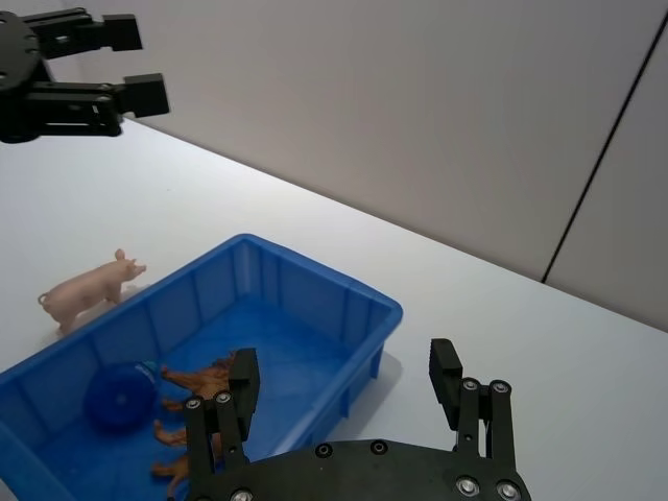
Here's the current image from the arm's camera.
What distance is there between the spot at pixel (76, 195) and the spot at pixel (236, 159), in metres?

0.247 m

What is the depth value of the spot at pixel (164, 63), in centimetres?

69.0 cm

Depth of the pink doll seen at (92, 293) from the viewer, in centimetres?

36.4 cm

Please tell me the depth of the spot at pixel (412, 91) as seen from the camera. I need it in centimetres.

48.0 cm

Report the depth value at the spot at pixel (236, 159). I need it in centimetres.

70.2 cm

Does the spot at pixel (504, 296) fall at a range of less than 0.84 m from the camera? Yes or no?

Yes

